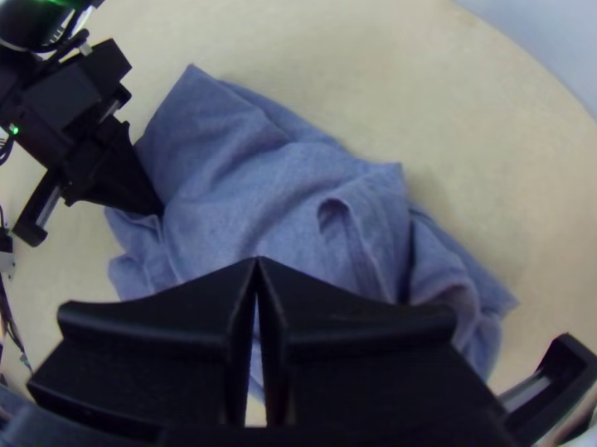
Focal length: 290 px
closest to cam between pixel x=258, y=74 and pixel x=110, y=385? Answer: That's pixel x=110, y=385.
Distance of pixel x=148, y=112 from the lens? Answer: Approximately 248 mm.
depth from camera for pixel x=326, y=263 Answer: Around 155 mm.
